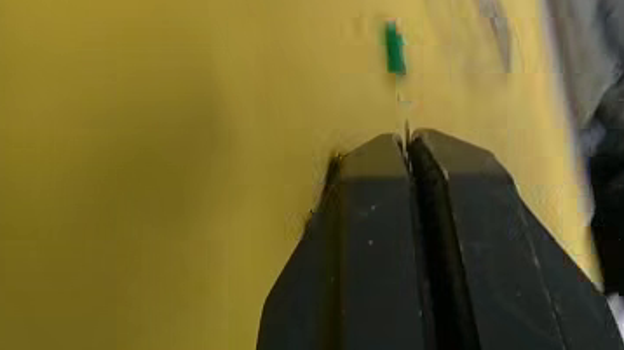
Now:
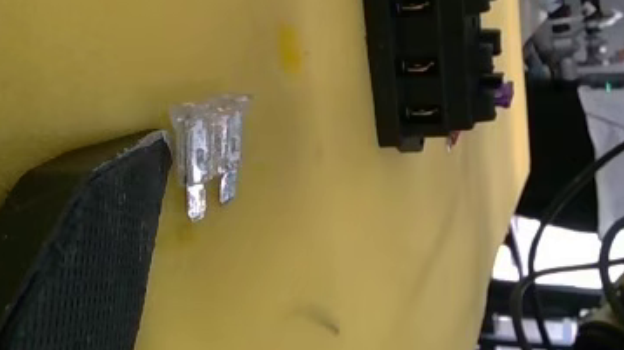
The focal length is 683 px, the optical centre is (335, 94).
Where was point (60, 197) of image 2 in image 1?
on the gripper
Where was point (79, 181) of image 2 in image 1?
on the gripper
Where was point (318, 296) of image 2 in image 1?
out of view
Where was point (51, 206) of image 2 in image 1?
on the gripper
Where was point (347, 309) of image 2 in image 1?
out of view
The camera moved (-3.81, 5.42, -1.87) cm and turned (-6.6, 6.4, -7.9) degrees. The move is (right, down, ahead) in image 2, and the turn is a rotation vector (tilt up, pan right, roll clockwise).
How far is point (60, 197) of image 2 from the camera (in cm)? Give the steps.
Same point in image 1: it moves with the camera, so can't triangulate
Depth by eye: about 7.0 cm
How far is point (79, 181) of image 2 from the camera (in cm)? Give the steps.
Same point in image 1: it moves with the camera, so can't triangulate
Depth by eye: about 7.2 cm
